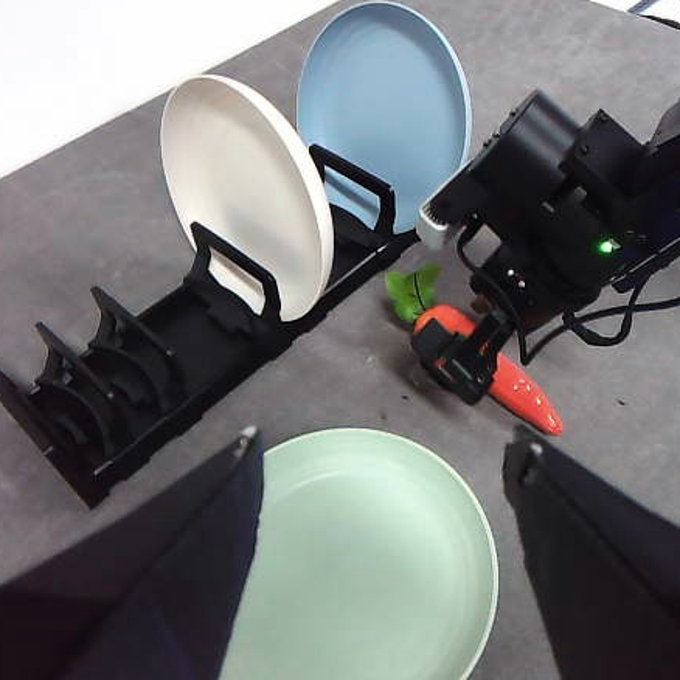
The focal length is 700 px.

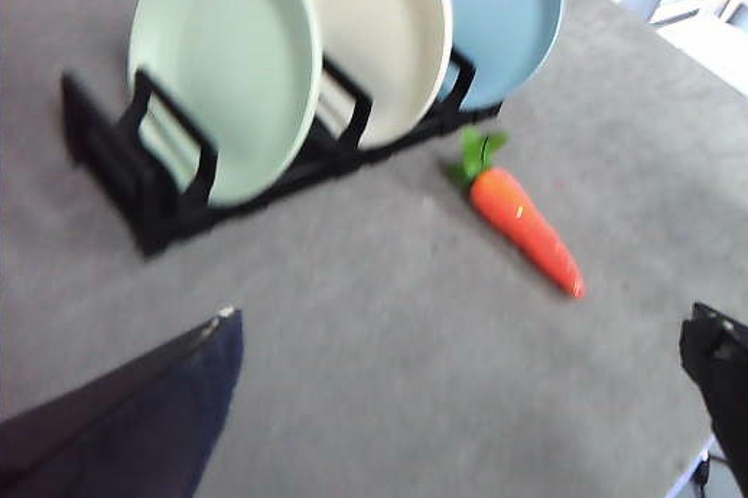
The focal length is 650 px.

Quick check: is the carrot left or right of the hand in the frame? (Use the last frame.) right
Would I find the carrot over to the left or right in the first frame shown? right
